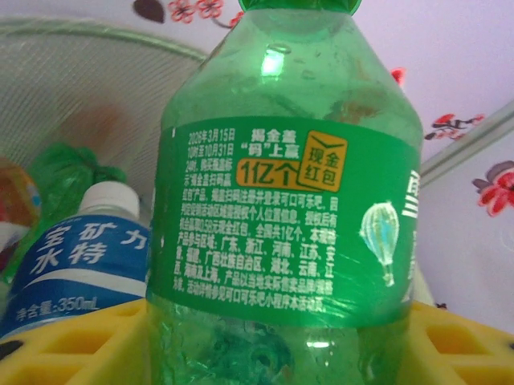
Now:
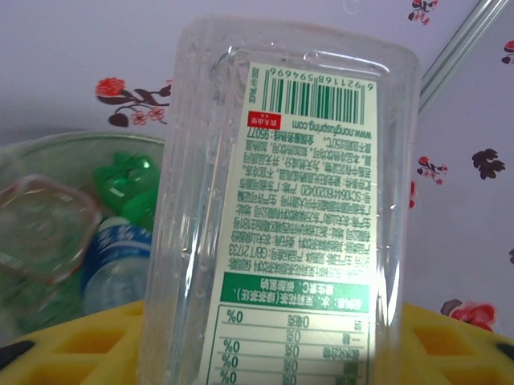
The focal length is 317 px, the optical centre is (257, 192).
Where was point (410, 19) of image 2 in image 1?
out of view
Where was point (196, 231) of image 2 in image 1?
out of view
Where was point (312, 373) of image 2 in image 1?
out of view
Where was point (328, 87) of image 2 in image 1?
out of view
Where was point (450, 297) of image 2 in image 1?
out of view
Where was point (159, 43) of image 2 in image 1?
out of view
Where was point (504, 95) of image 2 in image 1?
out of view
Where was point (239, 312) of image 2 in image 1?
out of view
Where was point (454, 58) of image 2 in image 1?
out of view
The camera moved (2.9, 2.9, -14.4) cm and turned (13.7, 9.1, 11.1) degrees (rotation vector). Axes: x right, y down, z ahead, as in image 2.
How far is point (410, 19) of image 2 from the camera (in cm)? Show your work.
Same point in image 1: out of view, so can't triangulate
Depth ~ 52.5 cm
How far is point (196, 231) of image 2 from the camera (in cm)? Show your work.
Same point in image 1: out of view, so can't triangulate
Depth ~ 7.0 cm
